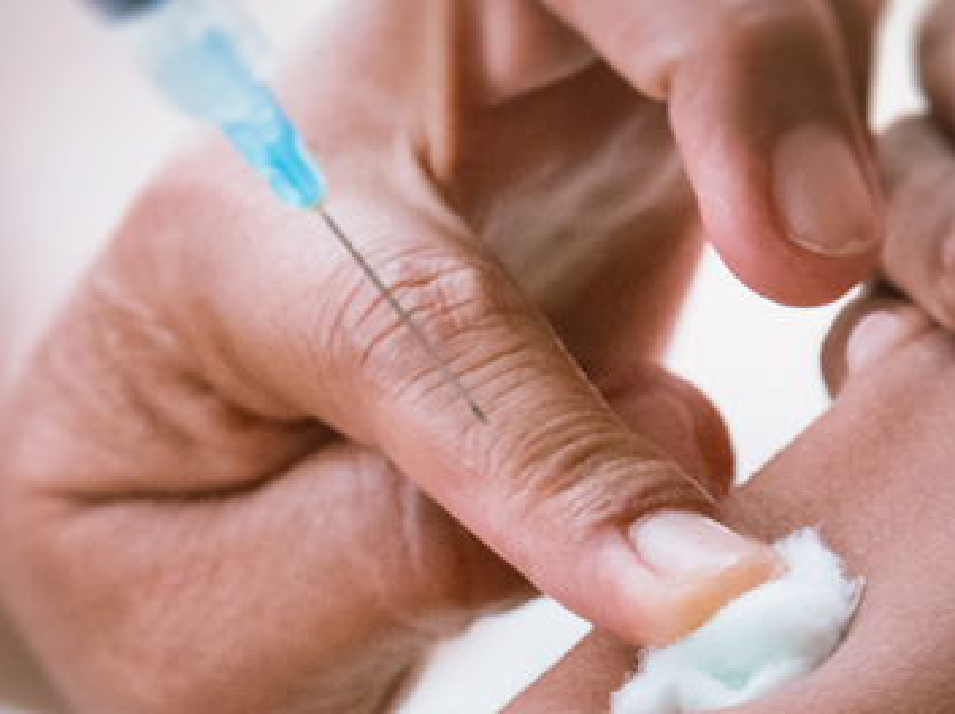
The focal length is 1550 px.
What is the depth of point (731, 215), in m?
0.169
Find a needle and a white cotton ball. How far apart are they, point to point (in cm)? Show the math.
Needle: pixel (404, 315), depth: about 15.9 cm
White cotton ball: pixel (750, 639), depth: about 18.0 cm
Gap across the image: about 5.1 cm
Depth gap = 18.0 - 15.9 = 2.1 cm
Straight-line distance = sqrt(gap across the image^2 + depth gap^2) = sqrt(5.1^2 + 2.1^2) = 5.5 cm
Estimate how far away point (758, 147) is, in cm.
16.9
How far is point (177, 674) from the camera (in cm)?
16.8
